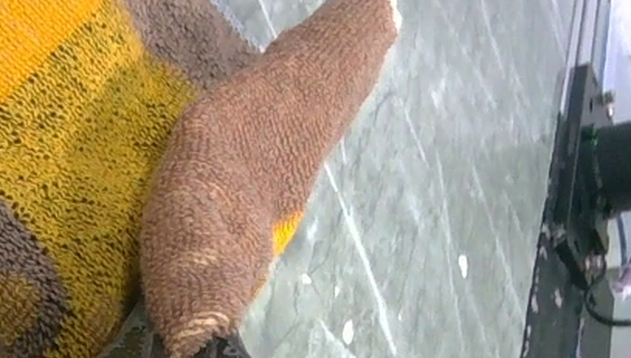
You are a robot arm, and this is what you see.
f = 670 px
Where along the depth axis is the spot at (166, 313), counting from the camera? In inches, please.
It's 4.3 inches away.

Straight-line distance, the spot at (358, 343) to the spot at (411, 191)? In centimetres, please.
My estimate is 8.3 centimetres.

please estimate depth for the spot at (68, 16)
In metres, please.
It's roughly 0.142 metres from the lens.

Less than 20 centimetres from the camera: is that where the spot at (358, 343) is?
No.

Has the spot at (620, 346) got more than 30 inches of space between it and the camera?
No.

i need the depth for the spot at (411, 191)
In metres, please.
0.301 metres from the camera.

